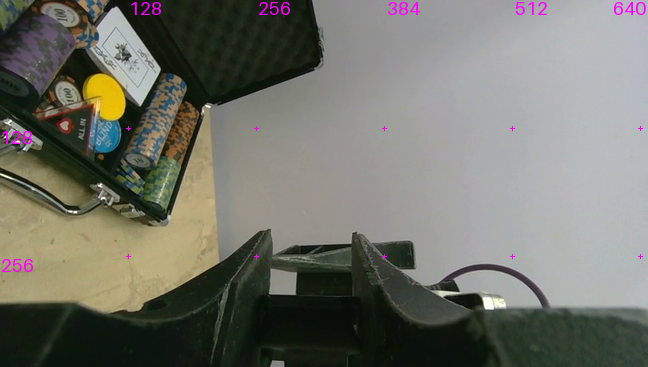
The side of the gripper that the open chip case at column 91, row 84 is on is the left.
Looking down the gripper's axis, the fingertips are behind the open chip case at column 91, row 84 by two hundred twenty-five millimetres.
